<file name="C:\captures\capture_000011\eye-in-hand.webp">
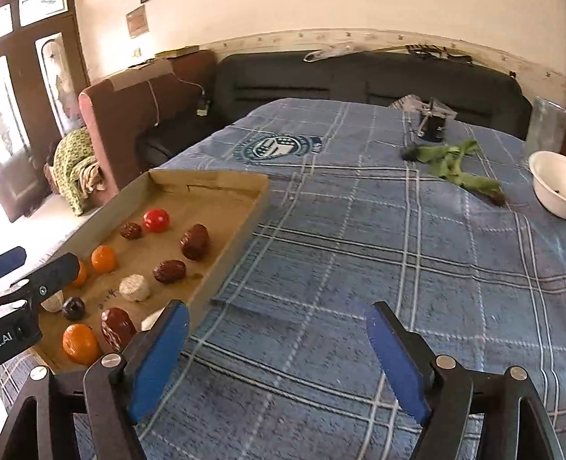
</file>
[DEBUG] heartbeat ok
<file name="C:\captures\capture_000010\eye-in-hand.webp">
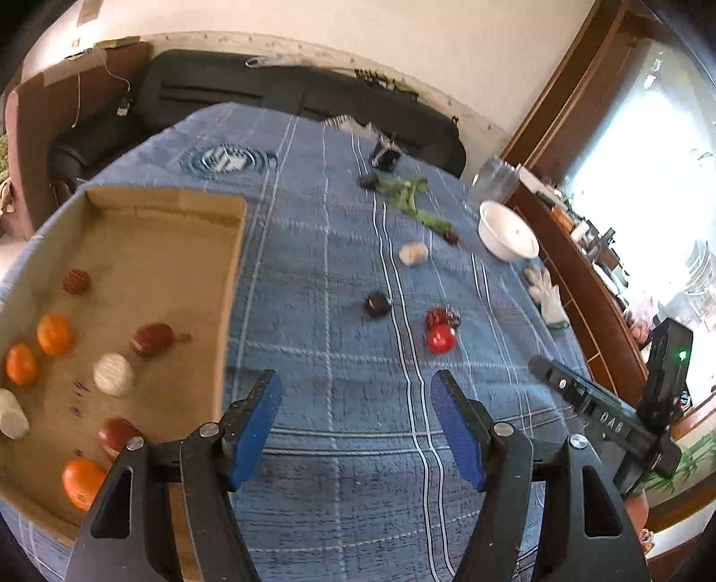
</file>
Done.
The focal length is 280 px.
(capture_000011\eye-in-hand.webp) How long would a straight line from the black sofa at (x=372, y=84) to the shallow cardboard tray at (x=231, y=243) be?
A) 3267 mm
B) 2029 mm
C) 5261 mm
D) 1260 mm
D) 1260 mm
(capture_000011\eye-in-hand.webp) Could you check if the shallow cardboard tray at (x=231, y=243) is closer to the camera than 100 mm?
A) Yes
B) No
B) No
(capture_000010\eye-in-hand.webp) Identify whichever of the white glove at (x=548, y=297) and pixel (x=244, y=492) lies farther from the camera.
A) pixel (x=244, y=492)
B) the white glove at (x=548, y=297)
B) the white glove at (x=548, y=297)
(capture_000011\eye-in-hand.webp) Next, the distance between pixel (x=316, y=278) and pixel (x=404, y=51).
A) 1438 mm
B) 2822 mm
A) 1438 mm
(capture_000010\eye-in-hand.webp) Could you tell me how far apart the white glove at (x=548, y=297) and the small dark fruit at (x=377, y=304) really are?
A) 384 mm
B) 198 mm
A) 384 mm
